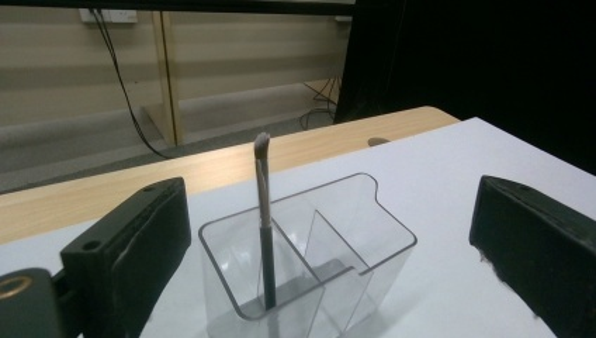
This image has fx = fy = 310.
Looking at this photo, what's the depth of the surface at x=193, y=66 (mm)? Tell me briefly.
The camera sees the surface at x=193, y=66 at a depth of 1348 mm.
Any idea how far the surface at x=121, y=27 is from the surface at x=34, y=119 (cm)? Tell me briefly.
The estimated distance from the surface at x=34, y=119 to the surface at x=121, y=27 is 45.4 cm.
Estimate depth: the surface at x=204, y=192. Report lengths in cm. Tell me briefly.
Seen from the camera, the surface at x=204, y=192 lies at a depth of 32.9 cm.
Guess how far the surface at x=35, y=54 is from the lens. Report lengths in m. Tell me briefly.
Looking through the camera, the surface at x=35, y=54 is about 0.994 m away.
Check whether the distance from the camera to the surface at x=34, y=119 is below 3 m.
Yes.
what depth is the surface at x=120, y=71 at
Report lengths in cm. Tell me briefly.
The surface at x=120, y=71 is at a depth of 116.7 cm.
